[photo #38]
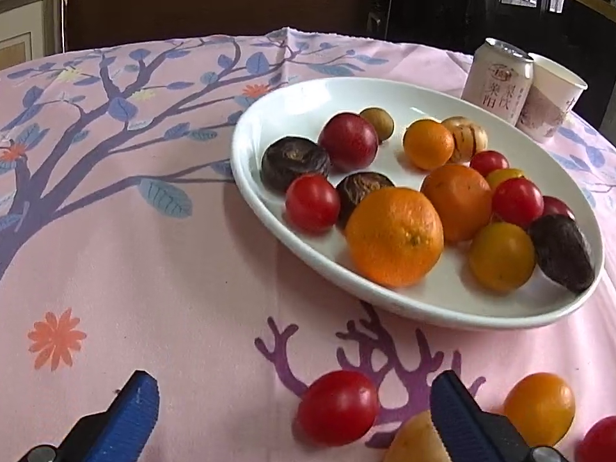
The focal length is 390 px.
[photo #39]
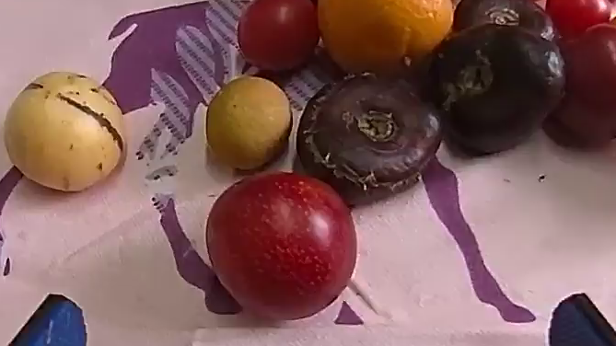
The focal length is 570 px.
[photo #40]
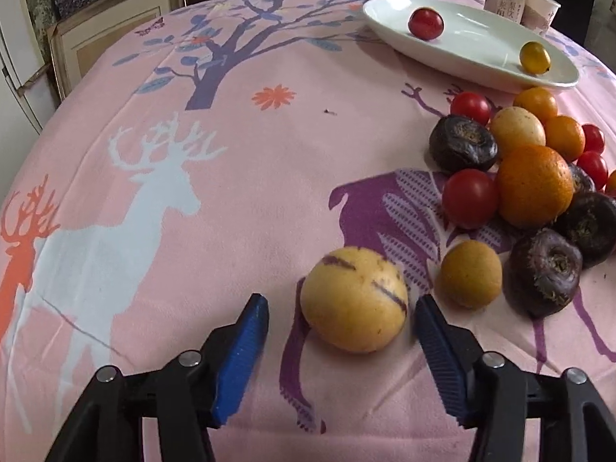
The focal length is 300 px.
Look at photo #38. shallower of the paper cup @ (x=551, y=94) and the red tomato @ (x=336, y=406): The red tomato.
